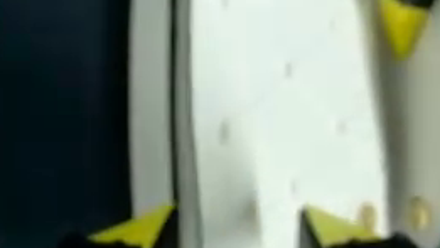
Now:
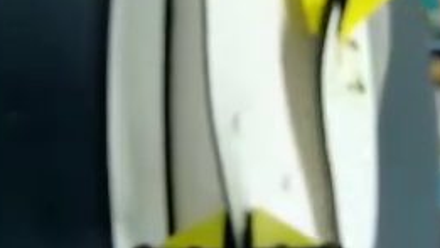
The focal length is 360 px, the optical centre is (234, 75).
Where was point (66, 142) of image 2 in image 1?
[89, 134]
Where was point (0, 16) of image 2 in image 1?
[33, 21]
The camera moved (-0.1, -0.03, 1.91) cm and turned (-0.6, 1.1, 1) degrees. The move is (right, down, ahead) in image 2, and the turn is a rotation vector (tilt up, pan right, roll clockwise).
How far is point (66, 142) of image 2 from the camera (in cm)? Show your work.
Same point in image 1: (89, 134)
Lens distortion: too large to triangulate
Estimated depth ~ 11.8 cm
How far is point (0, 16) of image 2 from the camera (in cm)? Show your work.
Same point in image 1: (33, 21)
Lens distortion: too large to triangulate
Estimated depth ~ 10.6 cm
